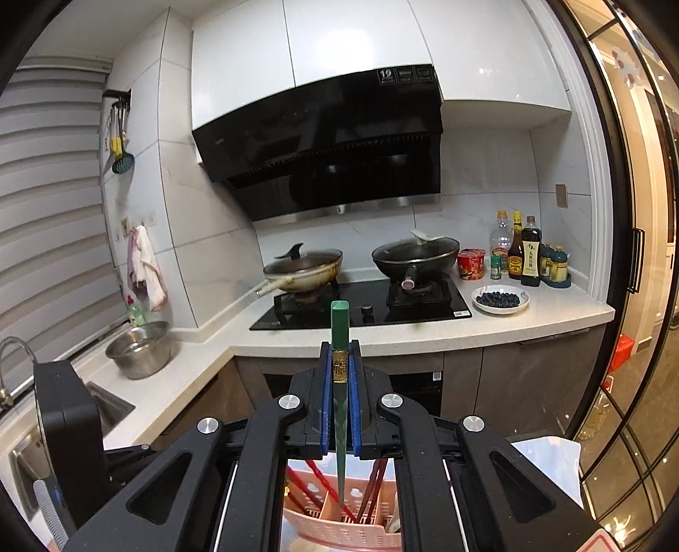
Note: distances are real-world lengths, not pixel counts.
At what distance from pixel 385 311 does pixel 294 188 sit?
645 mm

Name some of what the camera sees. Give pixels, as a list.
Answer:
- pink perforated holder (340,529)
- green chopstick (341,421)

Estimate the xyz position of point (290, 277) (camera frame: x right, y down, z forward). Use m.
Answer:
(-0.175, -0.026, 0.902)

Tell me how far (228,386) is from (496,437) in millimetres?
899

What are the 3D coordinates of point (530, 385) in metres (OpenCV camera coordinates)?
(0.622, 0.328, 0.655)

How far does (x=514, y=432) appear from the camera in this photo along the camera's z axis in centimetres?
73.0

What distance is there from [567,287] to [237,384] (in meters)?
1.298

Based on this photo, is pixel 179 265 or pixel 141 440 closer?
pixel 141 440

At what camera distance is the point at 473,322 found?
69.6 centimetres

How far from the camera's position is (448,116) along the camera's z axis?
0.776 metres

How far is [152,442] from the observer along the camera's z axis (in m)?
0.432

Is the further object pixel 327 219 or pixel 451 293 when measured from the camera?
pixel 327 219

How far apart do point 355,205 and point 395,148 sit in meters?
0.328

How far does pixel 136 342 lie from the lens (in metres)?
0.737

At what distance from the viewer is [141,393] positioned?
0.562m

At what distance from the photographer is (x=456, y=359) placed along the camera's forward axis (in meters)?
0.681

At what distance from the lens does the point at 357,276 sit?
4.115ft
